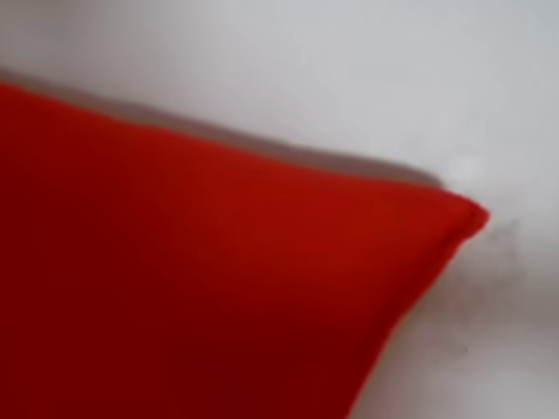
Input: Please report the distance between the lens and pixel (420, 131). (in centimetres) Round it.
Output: 13 cm
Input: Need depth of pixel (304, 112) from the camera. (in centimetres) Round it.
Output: 13 cm
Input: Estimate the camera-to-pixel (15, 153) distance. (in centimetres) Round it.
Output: 12 cm
